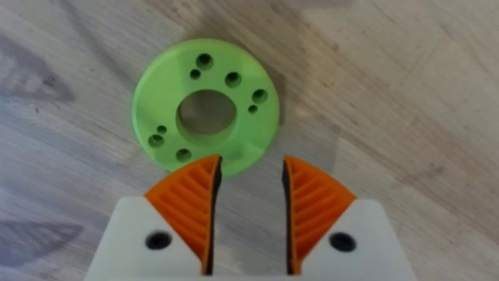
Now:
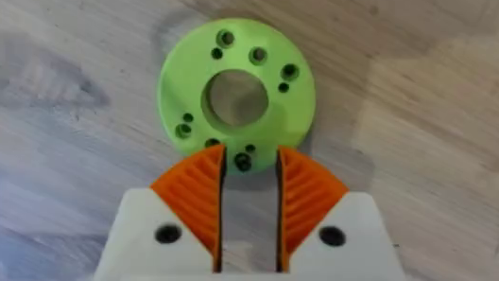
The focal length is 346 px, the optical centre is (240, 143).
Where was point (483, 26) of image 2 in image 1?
[415, 72]
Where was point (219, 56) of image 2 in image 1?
[197, 76]
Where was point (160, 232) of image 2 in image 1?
on the gripper
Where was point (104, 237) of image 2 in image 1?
[58, 227]
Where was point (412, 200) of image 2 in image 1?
hidden
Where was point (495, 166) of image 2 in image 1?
[405, 179]
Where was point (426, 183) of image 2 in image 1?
[353, 189]
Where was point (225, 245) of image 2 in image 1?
hidden
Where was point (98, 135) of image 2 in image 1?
[60, 130]
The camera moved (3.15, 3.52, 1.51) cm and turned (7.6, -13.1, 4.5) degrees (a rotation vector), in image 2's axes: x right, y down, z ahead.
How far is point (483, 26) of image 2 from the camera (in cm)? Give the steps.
In image 1: (415, 72)
Lens distortion: small
Corrected for the turn = (415, 72) rotated by (-7.6, 13.1, -4.5) degrees = (518, 93)
Disparity in y = 93 - 26 = 67 px
Pixels from centre = 93 - 143 = -50 px
Depth = (focal length * move down - pixels from centre * move ahead) / disparity = (346 * 3.52 - (-50) * 1.51) / 67 = (1217.92 - (-75.5)) / 67 = 1293.42 / 67 = 19.3 cm
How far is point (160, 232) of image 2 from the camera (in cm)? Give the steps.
In image 1: it moves with the camera, so can't triangulate
Estimated depth ~ 14.1 cm
